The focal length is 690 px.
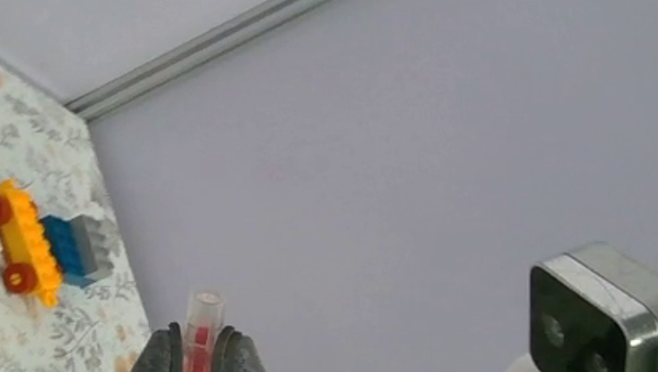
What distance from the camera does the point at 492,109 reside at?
2.781ft

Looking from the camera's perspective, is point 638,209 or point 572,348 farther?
point 638,209

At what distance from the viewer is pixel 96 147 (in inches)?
36.30

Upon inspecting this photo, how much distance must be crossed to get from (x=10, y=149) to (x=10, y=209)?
0.410ft

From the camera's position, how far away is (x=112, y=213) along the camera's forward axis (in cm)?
86.8

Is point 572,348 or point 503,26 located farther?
point 503,26

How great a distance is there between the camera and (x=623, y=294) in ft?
0.642

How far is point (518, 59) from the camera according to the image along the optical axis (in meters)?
0.858

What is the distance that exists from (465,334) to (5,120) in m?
0.552

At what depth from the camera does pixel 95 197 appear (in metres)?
0.828

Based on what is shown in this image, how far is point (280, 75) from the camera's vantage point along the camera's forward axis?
903 mm

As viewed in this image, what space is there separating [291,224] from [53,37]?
0.359 m

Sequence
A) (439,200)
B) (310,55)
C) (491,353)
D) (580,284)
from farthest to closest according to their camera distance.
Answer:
(310,55) → (439,200) → (491,353) → (580,284)

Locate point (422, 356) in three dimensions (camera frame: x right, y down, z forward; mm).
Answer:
(103, 195, 789)

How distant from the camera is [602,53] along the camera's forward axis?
0.843 meters

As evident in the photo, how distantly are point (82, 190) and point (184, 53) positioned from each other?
235 mm

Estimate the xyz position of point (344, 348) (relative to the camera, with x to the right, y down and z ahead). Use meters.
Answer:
(0.016, 0.191, 0.804)

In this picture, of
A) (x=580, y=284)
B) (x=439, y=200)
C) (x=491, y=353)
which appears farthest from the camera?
(x=439, y=200)

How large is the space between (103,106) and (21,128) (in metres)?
0.211

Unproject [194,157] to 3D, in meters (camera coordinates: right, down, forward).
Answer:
(-0.179, -0.037, 0.896)

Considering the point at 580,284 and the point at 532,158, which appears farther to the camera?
the point at 532,158

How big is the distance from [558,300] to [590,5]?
729mm

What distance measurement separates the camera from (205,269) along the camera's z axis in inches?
33.71
